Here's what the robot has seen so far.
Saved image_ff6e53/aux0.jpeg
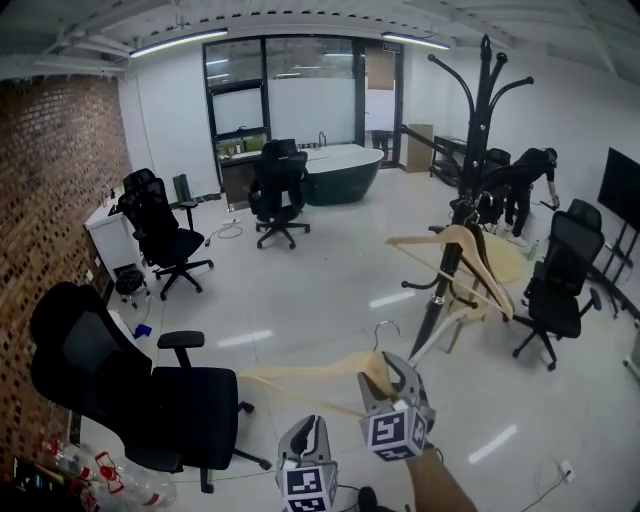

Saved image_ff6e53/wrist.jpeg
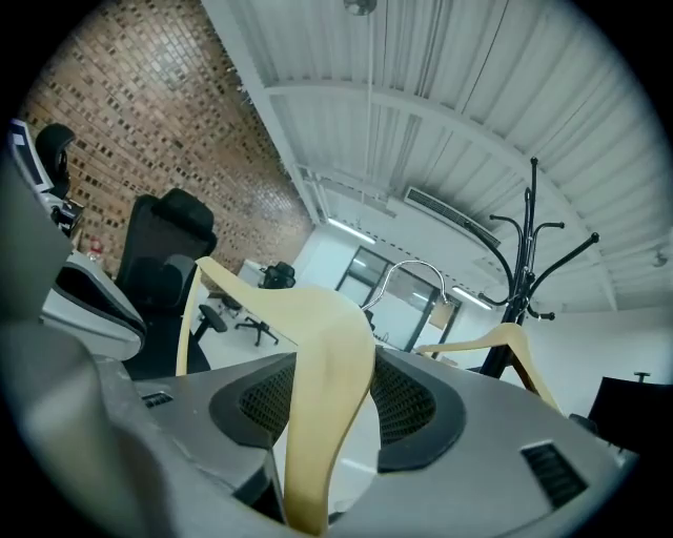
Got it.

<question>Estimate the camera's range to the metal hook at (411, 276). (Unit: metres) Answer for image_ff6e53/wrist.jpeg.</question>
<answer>Approx. 6.06 m</answer>
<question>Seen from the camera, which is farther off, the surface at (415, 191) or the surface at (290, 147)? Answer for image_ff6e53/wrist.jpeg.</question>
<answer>The surface at (290, 147)</answer>
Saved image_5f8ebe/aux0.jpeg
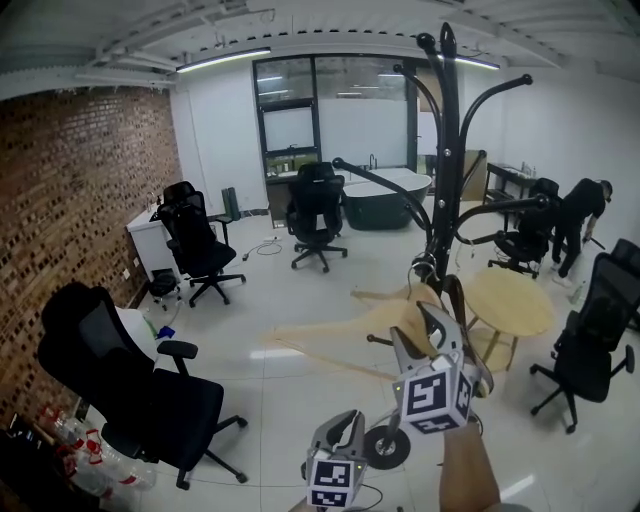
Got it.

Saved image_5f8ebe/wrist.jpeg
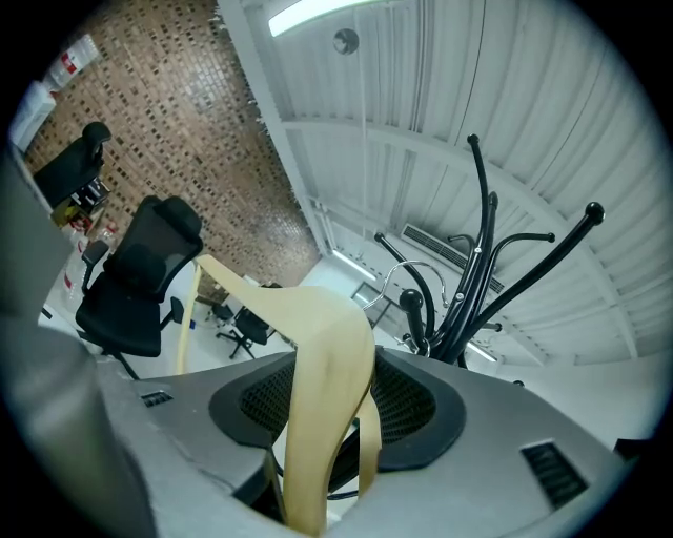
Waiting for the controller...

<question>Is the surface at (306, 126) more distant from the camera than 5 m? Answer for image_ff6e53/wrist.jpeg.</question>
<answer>No</answer>
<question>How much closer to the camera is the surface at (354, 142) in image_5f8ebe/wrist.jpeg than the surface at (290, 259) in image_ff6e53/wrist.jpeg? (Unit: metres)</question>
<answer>3.69 m</answer>
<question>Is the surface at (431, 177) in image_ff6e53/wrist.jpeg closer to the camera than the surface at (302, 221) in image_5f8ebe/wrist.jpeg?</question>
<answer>Yes</answer>
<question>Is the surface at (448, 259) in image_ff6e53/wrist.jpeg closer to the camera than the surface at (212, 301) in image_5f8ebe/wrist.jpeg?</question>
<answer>No</answer>
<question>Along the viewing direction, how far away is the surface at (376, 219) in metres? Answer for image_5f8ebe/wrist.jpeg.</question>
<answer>Approx. 3.37 m</answer>
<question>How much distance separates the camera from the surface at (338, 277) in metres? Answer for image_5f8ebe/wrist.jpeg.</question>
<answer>Approx. 6.40 m</answer>
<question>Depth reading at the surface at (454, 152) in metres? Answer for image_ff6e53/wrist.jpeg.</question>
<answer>Approx. 1.59 m</answer>
